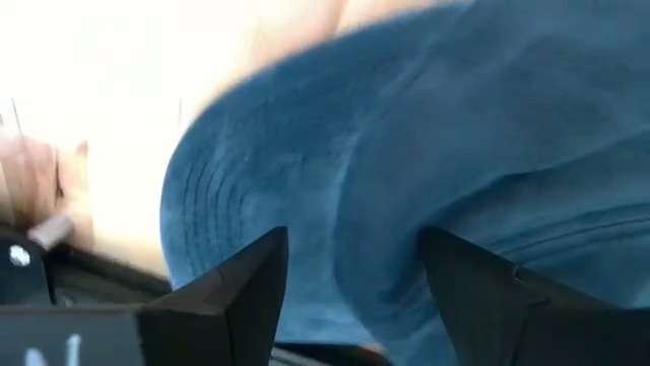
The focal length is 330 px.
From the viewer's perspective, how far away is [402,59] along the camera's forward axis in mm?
108

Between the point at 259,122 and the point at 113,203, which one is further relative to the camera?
the point at 113,203

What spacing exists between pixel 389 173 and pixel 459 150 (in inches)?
1.00

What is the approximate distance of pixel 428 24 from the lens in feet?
0.335

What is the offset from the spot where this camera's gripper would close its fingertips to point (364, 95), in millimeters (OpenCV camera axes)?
(3, -51, 5)

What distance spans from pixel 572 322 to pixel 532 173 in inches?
3.11

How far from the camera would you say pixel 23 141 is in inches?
6.26

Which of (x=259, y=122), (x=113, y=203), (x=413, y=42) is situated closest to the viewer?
(x=413, y=42)

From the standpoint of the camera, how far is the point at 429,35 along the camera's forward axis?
10.3 centimetres

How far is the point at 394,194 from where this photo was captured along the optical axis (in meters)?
0.124

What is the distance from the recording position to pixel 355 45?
4.32 inches

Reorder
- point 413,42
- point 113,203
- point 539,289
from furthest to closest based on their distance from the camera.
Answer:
point 113,203
point 413,42
point 539,289

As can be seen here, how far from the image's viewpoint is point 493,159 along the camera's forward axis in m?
0.114

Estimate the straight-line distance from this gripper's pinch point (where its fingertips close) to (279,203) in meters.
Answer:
0.042

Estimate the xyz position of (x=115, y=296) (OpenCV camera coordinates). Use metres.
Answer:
(-0.125, 0.065, 0.191)

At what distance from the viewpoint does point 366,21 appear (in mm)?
117

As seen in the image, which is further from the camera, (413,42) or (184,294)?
(413,42)

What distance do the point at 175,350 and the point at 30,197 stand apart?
196 mm

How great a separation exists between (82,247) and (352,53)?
0.636ft

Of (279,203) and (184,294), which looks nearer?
(184,294)

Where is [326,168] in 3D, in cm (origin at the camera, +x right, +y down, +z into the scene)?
(0.0, -0.7, 12.7)

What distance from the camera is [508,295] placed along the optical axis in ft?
0.206

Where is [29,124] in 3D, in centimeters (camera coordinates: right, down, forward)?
(-14.1, -2.9, 15.4)

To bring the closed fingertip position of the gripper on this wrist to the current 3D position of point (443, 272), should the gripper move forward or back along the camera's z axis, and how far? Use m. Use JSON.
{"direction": "back", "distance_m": 0.020}

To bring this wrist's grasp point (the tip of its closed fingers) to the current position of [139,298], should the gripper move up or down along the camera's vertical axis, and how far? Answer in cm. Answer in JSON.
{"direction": "down", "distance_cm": 4.7}

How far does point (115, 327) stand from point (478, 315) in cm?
7.0

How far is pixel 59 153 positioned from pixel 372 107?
0.155 meters
